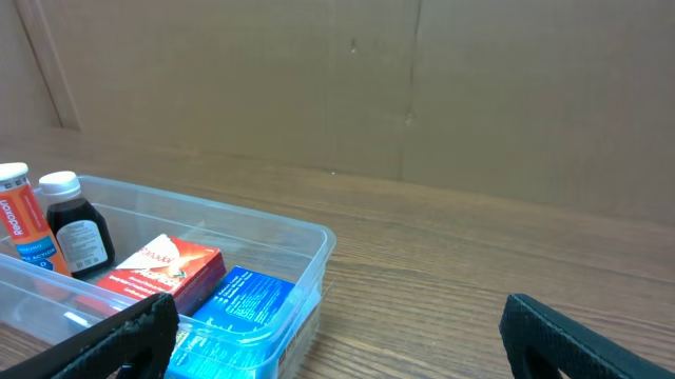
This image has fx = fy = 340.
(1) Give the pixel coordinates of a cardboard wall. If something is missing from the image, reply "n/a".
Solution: column 422, row 84
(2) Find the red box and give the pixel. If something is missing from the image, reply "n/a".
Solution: column 164, row 268
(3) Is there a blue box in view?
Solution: Yep.
